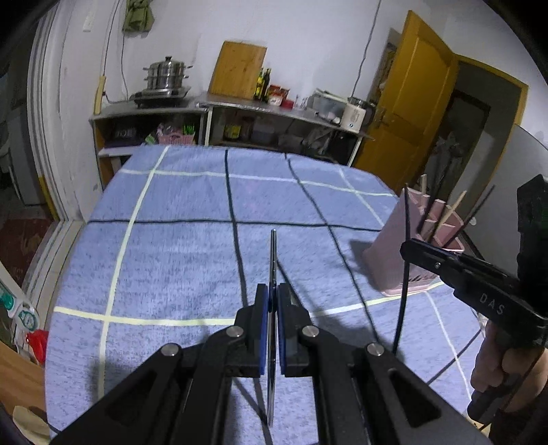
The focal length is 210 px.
Prompt: Judge whether the surface at (350, 320) lies more than 0.4 metres away from the camera. True or false?
Response: False

Prompt: Judge whether the surface at (405, 253) lies more than 0.09 metres away from the camera. True or false?
Response: True

Prompt: Judge whether the surface at (202, 187) lies more than 0.8 metres away from the camera. True or false?
Response: False

Prompt: Judge whether the surface at (116, 286) lies more than 0.5 metres away from the camera. True or false?
Response: False

Prompt: Judge whether the surface at (377, 179) lies more than 0.38 metres away from the camera. True or false?
Response: True

Prompt: Judge whether the surface at (281, 132) lies more than 2.2 metres away from the camera. True or false?
Response: False

Prompt: What's the z-distance of the surface at (437, 138) from the camera? (Unit: metres)
Response: About 2.348 metres

